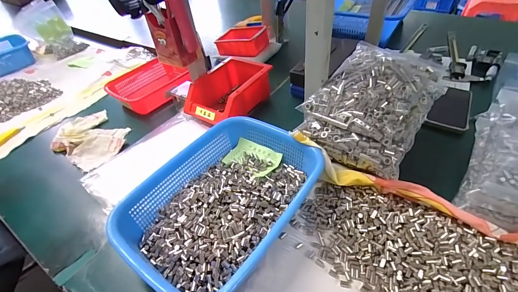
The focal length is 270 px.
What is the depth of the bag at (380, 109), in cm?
45.6
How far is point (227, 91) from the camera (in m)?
0.582
